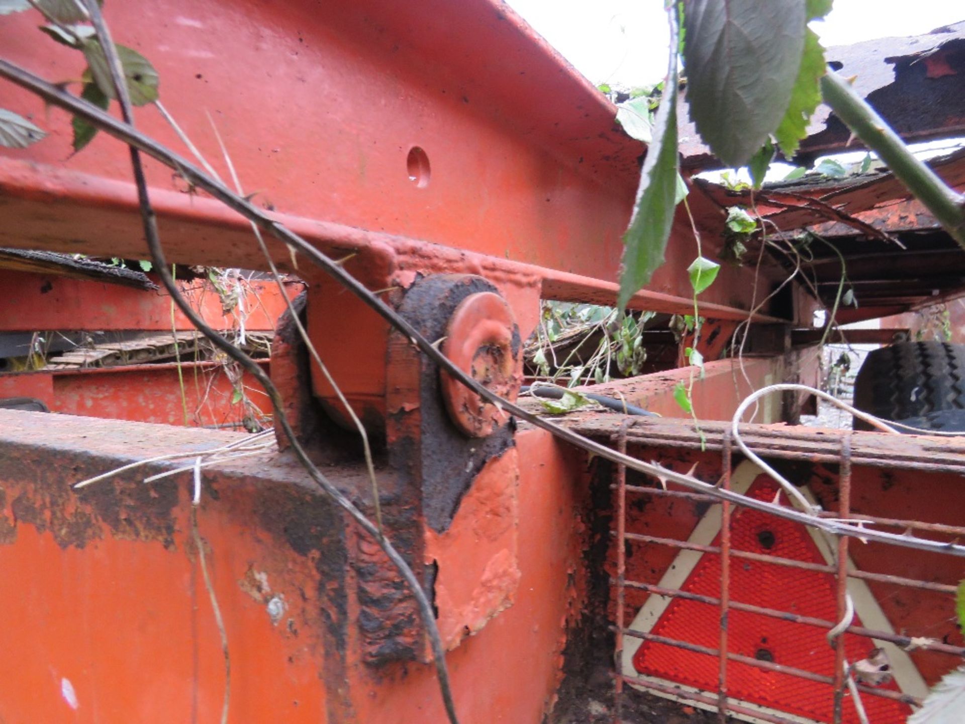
Question: The green leaf located at (653, 195) or the round bolt head located at (482, 361), farther from camera?
Answer: The more distant is the round bolt head.

Question: How far off is the spot at pixel (113, 505) from whoever took this picture in meters?
Answer: 0.441 meters or so.

Question: Which one is closer to the lens, the spot at pixel (407, 121) or the spot at pixel (949, 490), in this image?
Answer: The spot at pixel (407, 121) sits closer.

Question: How far away does the spot at pixel (158, 485) sit from the point where this was shot in meters?
Answer: 0.417 meters.

Question: How much is the distance from the green leaf located at (653, 195) to the round bolt head located at (482, 361) in meters?
Answer: Best guess: 0.216 meters.

